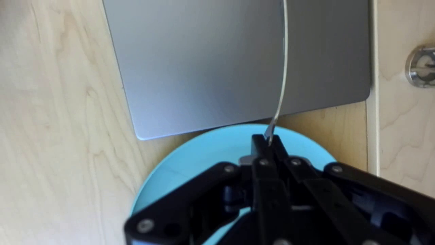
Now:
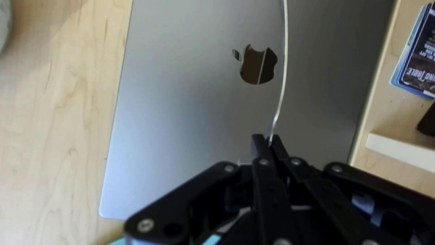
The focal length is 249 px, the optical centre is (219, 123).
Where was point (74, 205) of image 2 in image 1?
[113, 142]
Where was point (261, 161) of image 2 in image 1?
on the gripper
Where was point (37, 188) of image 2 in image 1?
[74, 137]
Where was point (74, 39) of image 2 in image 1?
out of view
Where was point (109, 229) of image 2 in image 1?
[154, 154]
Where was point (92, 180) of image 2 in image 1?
[119, 113]
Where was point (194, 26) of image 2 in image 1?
out of view
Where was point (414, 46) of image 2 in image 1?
out of view
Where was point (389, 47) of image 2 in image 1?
out of view
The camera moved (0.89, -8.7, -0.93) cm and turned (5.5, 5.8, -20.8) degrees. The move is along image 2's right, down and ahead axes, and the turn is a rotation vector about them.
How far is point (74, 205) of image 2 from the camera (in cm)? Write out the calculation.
Same point in image 1: (113, 142)
Lens distortion: small
With the camera's turn undone = (113, 142) rotated by (-5.5, -5.8, 20.8) degrees = (77, 121)
Disparity in y = 121 − 205 = -84 px
Pixels from centre = 121 − 123 = -2 px
Depth = (focal length × move down − pixels from centre × move ahead) ÷ disparity = (249 × (-8.7) − (-2) × (-0.93)) ÷ (-84) = (-2166.3 − 1.86) ÷ (-84) = -2168.16 ÷ (-84) = 25.8 cm
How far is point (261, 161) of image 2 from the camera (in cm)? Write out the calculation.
Same point in image 1: it moves with the camera, so can't triangulate
Estimated depth ≈ 12.8 cm
